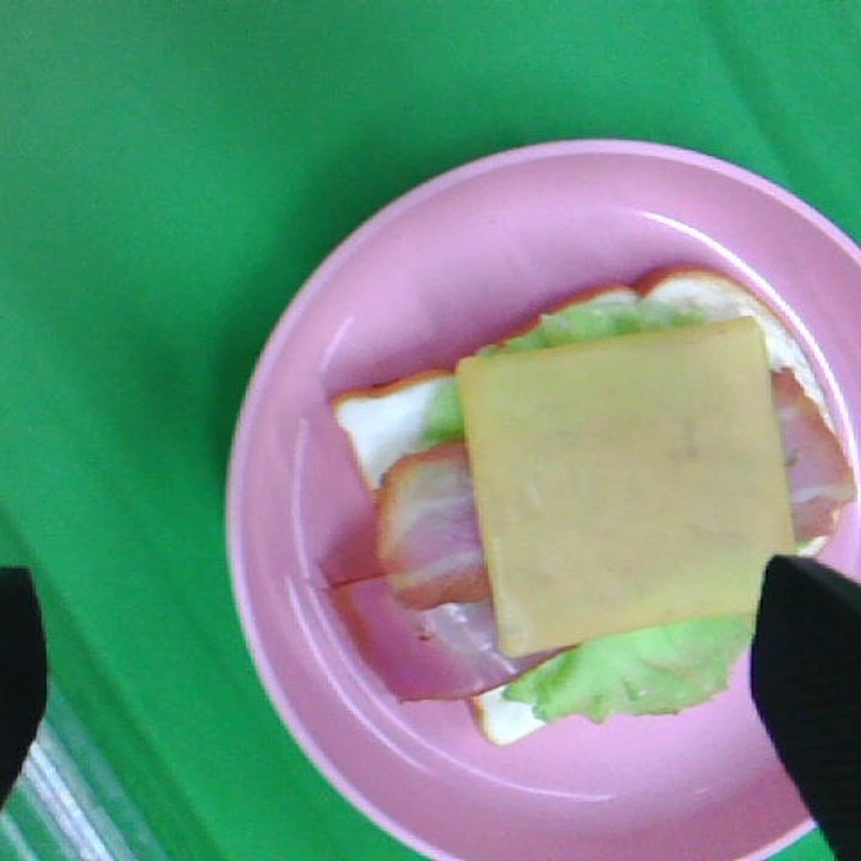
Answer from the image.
When the green cloth @ (85, 196) and the sandwich are compared by distance to the fingertips, the closer is the sandwich.
In this image, the pink plate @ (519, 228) sits on the gripper's right.
The gripper-frame vertical offset from the gripper line to the pink plate comes out to 25 millimeters up.
In the gripper's forward direction, the gap from the tips to the pink plate measures 154 millimeters.
Measured from the fingertips, the cheese is 142 millimeters away.
